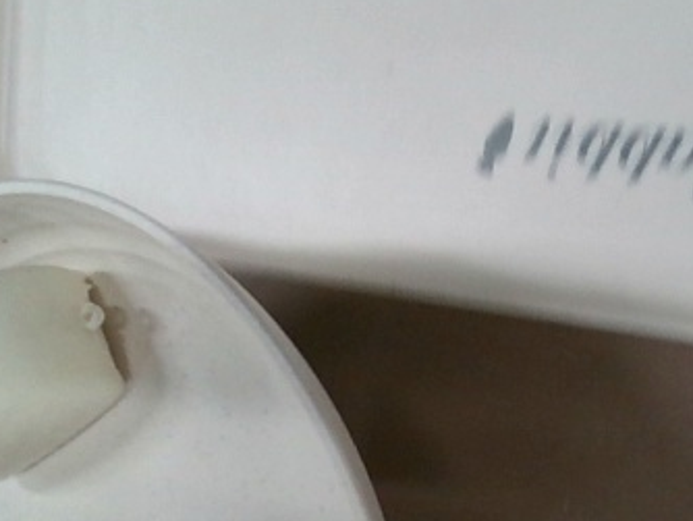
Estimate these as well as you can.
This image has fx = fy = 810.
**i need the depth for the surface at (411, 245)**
That's 239 millimetres.

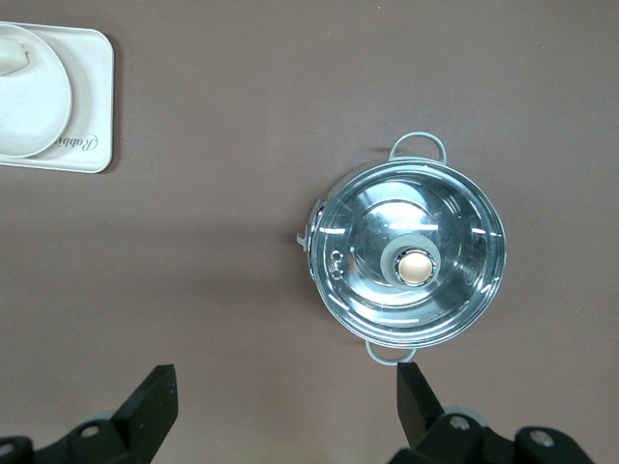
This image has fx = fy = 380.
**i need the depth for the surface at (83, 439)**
That's 99 millimetres.

